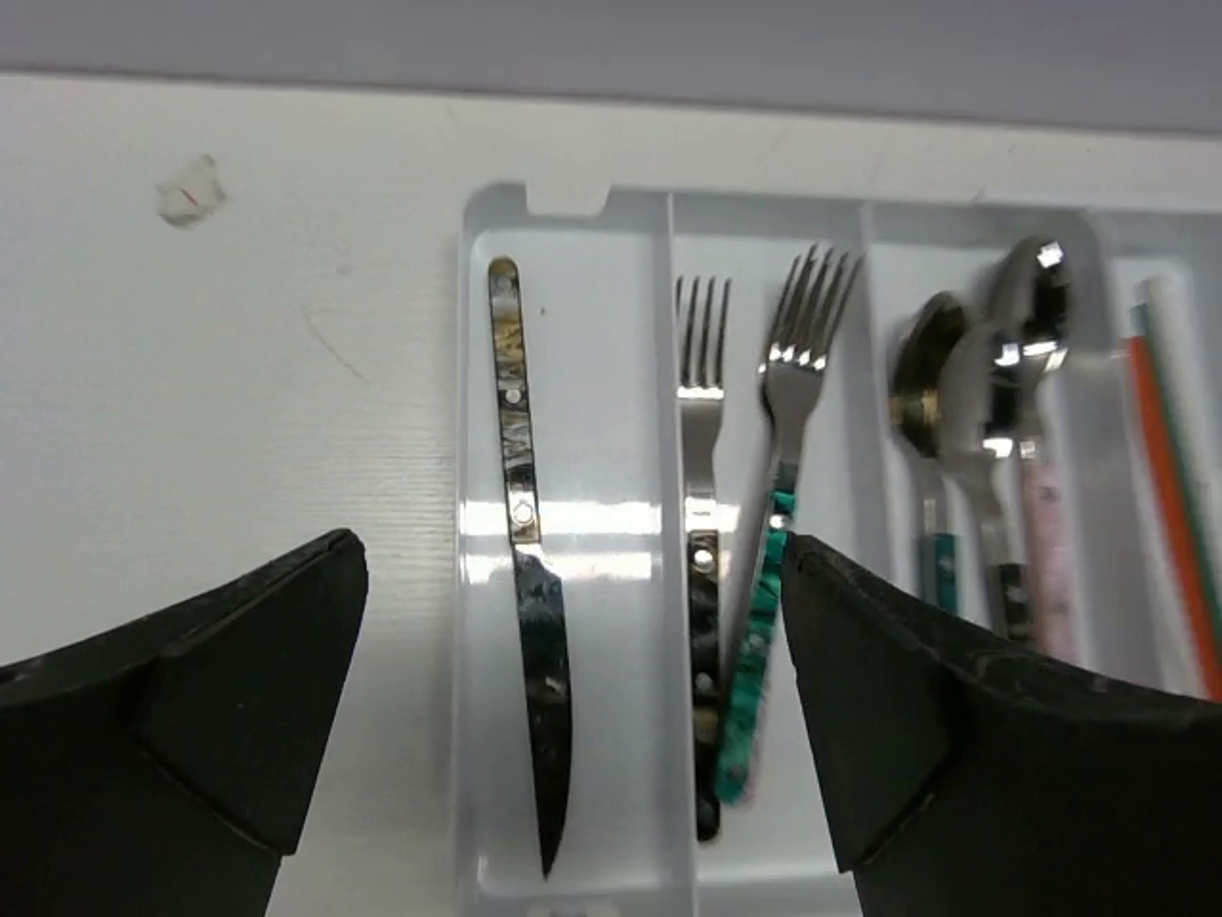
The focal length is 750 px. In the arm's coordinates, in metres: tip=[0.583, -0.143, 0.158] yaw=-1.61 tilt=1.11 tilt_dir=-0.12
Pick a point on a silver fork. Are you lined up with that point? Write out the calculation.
Silver fork: pixel (821, 277)
Where the gripper would land, going straight down: (529, 589)
Offset right in the picture ≈ 0.115 m
Offset up in the picture ≈ 0.126 m
Picture right, in the arm's axes = (cos(yaw), sin(yaw)) = (cos(-1.61), sin(-1.61)) = (-0.039, -0.999)
Picture up, in the arm's axes = (-sin(yaw), cos(yaw)) = (0.999, -0.039)
Move = offset right × picture right + offset up × picture up = 0.115 × (-0.039, -0.999) + 0.126 × (0.999, -0.039) = (0.121, -0.120) m
Target = tip + move = (0.583, -0.143) + (0.121, -0.120) = (0.704, -0.263) m
Distance to move = √(0.121² + (-0.120)²) = 0.170 m
Lined up (within 0.02 m)? 0.170 ≥ 0.02, so no
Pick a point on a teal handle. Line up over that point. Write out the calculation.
Teal handle: pixel (749, 682)
Where the gripper would land, going straight down: (529, 589)
Offset right in the picture ≈ 0.080 m
Offset up in the picture ≈ -0.034 m
Picture right, in the arm's axes = (cos(yaw), sin(yaw)) = (cos(-1.61), sin(-1.61)) = (-0.039, -0.999)
Picture up, in the arm's axes = (-sin(yaw), cos(yaw)) = (0.999, -0.039)
Move = offset right × picture right + offset up × picture up = 0.080 × (-0.039, -0.999) + (-0.034) × (0.999, -0.039) = (-0.037, -0.079) m
Target = tip + move = (0.583, -0.143) + (-0.037, -0.079) = (0.546, -0.222) m
Distance to move = √((-0.037)² + (-0.079)²) = 0.087 m
Lined up before the move (within 0.02 m)? 0.087 ≥ 0.02, so no
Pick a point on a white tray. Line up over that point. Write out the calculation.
White tray: pixel (600, 276)
Where the gripper would land, going straight down: (529, 589)
Offset right in the picture ≈ 0.027 m
Offset up in the picture ≈ 0.129 m
Picture right, in the arm's axes = (cos(yaw), sin(yaw)) = (cos(-1.61), sin(-1.61)) = (-0.039, -0.999)
Picture up, in the arm's axes = (-sin(yaw), cos(yaw)) = (0.999, -0.039)
Move = offset right × picture right + offset up × picture up = 0.027 × (-0.039, -0.999) + 0.129 × (0.999, -0.039) = (0.128, -0.032) m
Target = tip + move = (0.583, -0.143) + (0.128, -0.032) = (0.711, -0.175) m
Distance to move = √(0.128² + (-0.032)²) = 0.132 m
Lined up before the move (within 0.02 m)? 0.132 ≥ 0.02, so no
